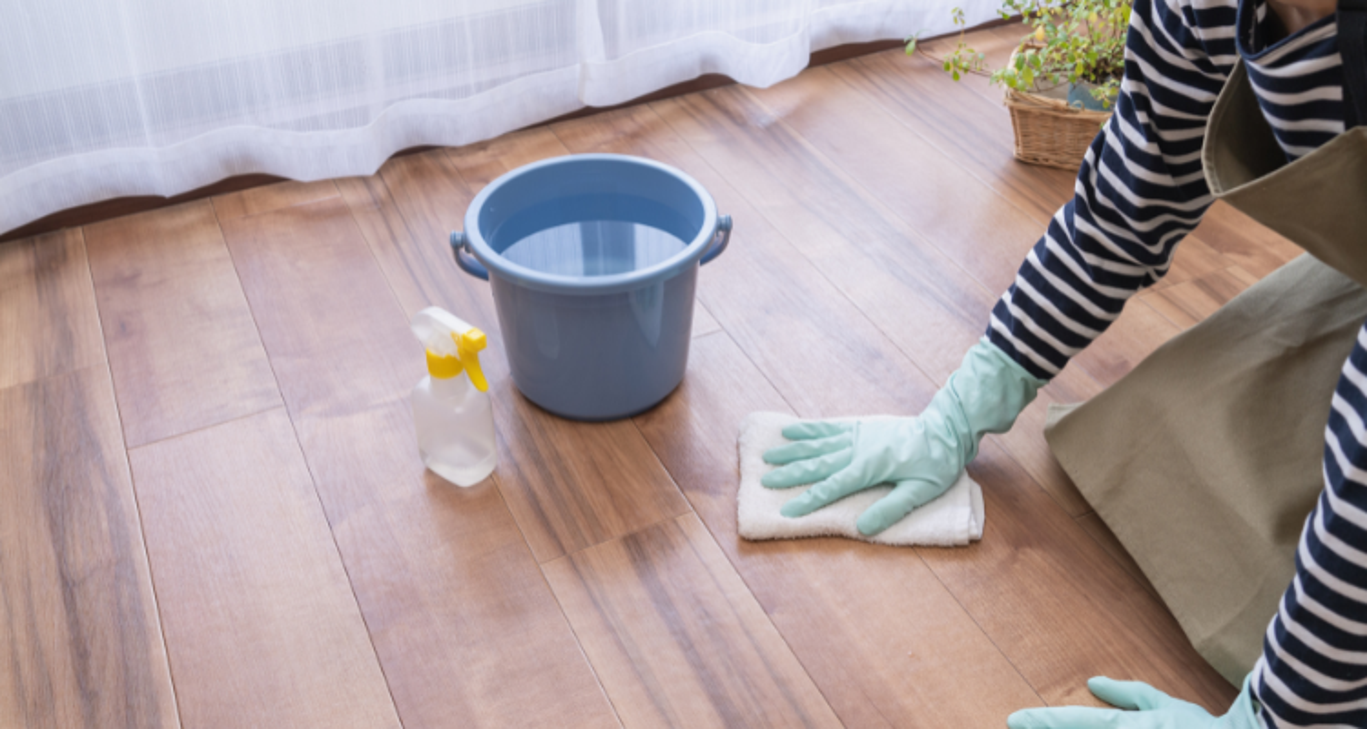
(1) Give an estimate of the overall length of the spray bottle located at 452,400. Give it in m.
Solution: I'd say 0.18 metres.
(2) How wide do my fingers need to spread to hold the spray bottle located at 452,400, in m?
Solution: I'd say 0.07 metres.
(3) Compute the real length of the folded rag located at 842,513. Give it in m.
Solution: 0.25 metres.
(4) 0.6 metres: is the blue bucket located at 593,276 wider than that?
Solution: No.
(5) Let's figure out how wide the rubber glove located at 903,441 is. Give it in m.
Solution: Roughly 0.09 metres.
